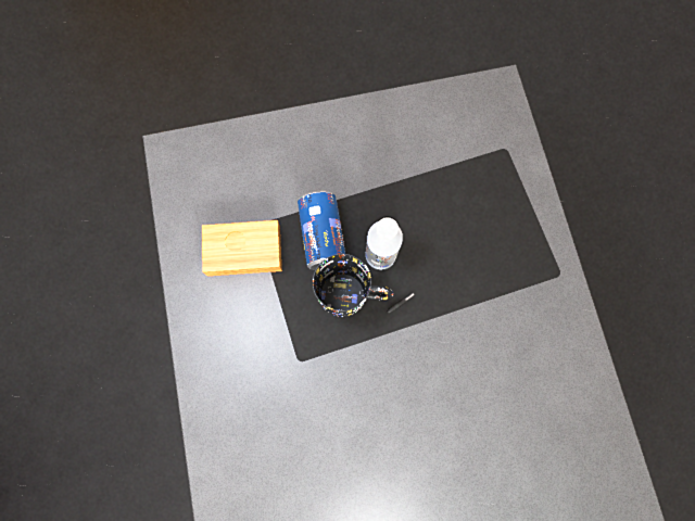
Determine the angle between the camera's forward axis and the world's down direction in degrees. 14°.
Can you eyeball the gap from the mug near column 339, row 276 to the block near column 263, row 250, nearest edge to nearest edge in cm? 7.2 cm.
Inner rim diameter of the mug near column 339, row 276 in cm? 8.5 cm.
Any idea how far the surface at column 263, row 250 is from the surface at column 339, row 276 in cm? 13.5 cm.
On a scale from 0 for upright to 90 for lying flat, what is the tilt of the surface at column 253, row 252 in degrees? 90°.
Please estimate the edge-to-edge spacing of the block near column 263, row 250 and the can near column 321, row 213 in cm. 3.8 cm.
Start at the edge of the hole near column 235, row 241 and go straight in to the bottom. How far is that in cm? 0.4 cm.
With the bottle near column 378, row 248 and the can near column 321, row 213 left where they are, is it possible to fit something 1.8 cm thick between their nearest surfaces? Yep.
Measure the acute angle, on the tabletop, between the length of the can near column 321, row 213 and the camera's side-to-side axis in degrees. 81°.
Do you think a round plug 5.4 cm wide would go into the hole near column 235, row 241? Nope.
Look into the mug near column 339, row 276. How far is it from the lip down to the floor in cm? 11.1 cm.
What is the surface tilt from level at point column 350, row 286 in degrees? 0°.
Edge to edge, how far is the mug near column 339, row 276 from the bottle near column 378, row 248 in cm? 2.7 cm.
